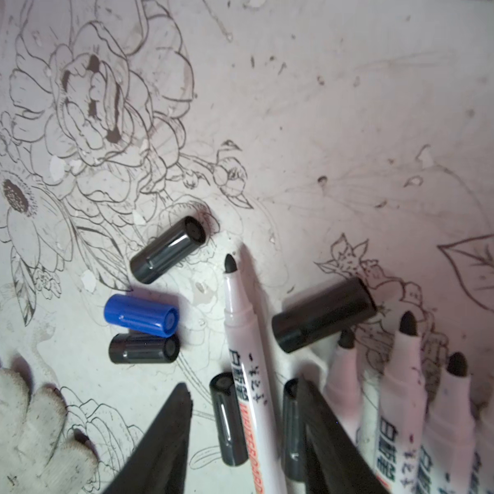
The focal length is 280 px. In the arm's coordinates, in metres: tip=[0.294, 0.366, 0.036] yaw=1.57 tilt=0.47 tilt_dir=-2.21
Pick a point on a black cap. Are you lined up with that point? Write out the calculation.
Black cap: pixel (227, 423)
Spot straight below the gripper: (257, 376)
Error right in the picture: about -0.014 m
Error up in the picture: about -0.027 m
Picture right, in the arm's axes = (cos(yaw), sin(yaw)) = (cos(1.57), sin(1.57)) = (0.001, 1.000)
Picture up, in the arm's axes = (-sin(yaw), cos(yaw)) = (-1.000, 0.001)
Move = error right * picture right + error up * picture up = -0.014 * (0.001, 1.000) + (-0.027) * (-1.000, 0.001) = (0.027, -0.014) m
Goal = tip + move = (0.294, 0.366) + (0.027, -0.014) = (0.321, 0.352) m
Distance to move = sqrt(0.027^2 + (-0.014)^2) = 0.030 m
Lined up (within 0.02 m)? 0.030 >= 0.02, so no
